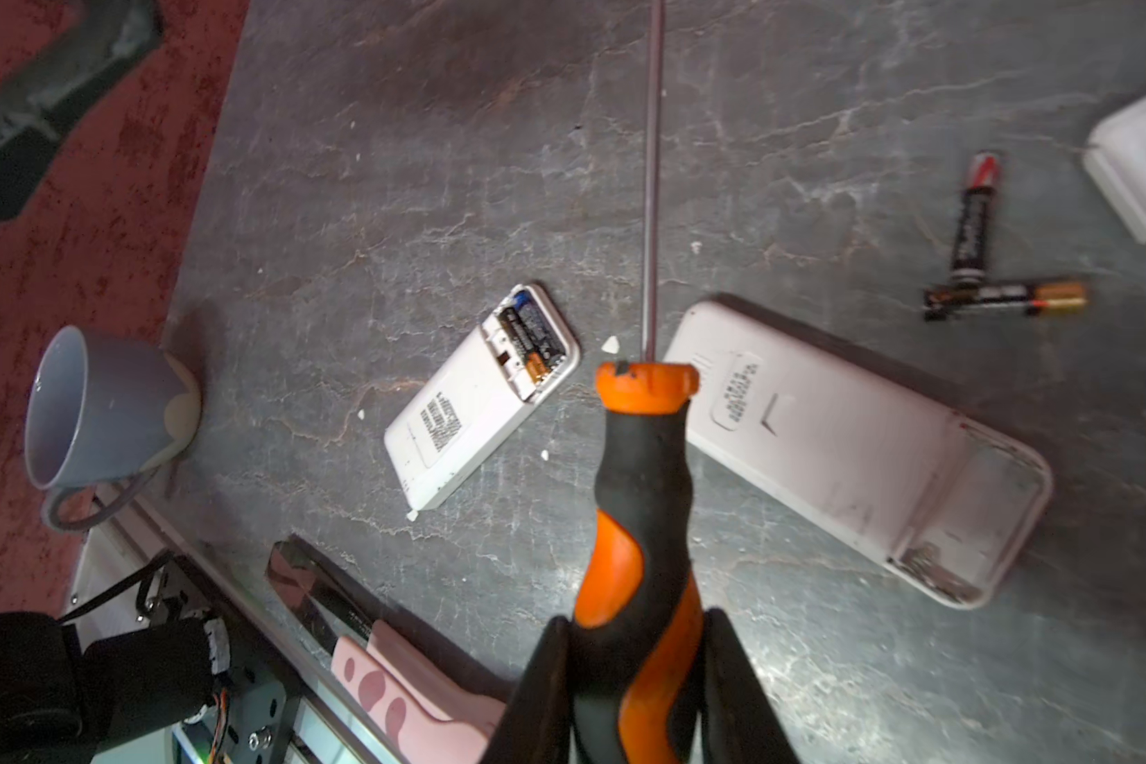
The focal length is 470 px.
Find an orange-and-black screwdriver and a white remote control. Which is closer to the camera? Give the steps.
Orange-and-black screwdriver: pixel (638, 548), depth: about 8.0 cm
White remote control: pixel (465, 410), depth: about 24.7 cm
Comparison: 8.0 < 24.7
Answer: orange-and-black screwdriver
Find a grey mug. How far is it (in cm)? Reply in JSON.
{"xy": [106, 410], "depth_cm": 34.2}
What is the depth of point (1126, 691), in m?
0.14
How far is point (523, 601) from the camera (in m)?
0.24
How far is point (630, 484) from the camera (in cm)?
8.1
